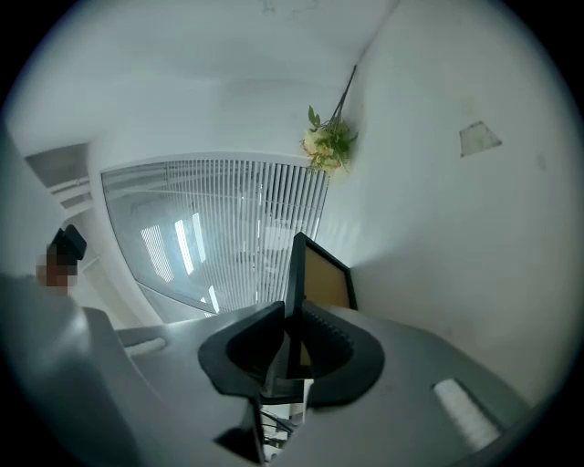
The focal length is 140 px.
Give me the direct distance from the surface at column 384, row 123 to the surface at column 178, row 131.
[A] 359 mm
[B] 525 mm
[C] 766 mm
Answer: C
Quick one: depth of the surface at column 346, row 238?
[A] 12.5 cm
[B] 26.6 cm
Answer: B
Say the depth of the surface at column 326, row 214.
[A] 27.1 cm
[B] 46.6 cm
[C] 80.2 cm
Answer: B
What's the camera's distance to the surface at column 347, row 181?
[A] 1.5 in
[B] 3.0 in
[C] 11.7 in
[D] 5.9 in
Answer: C
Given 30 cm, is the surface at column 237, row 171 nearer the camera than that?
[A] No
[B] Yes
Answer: A
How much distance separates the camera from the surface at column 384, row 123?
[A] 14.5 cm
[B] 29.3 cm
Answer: A
